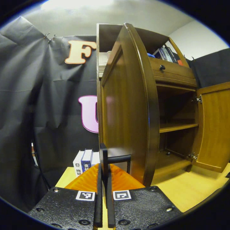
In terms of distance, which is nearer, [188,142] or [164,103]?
[188,142]

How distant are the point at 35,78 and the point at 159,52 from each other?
86.8 centimetres

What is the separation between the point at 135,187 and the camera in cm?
7.0

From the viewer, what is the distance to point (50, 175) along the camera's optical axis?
0.502m

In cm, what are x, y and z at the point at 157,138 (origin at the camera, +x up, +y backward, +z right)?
(-2.9, -10.2, 4.7)

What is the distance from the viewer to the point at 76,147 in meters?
0.668

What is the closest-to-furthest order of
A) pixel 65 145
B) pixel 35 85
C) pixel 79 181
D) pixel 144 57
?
pixel 79 181, pixel 144 57, pixel 35 85, pixel 65 145

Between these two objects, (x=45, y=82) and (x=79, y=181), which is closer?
(x=79, y=181)

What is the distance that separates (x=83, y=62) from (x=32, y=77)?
419 mm

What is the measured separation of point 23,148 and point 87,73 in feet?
2.331

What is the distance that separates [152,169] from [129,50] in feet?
0.583

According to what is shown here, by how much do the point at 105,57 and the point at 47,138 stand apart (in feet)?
1.983

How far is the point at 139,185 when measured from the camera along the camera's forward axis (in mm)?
74

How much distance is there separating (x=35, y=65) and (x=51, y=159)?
2.338 feet

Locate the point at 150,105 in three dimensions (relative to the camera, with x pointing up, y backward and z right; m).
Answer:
(0.012, -0.101, 0.036)

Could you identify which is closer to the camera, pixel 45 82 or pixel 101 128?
pixel 101 128

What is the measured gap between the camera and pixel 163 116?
754 mm

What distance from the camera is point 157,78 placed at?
1.241 feet

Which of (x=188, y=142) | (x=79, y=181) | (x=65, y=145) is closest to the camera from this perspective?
(x=79, y=181)

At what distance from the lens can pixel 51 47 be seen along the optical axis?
568 mm

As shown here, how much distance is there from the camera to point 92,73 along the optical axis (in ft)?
2.320

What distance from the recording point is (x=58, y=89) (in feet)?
1.997

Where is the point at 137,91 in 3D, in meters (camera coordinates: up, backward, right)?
(0.032, -0.118, 0.028)
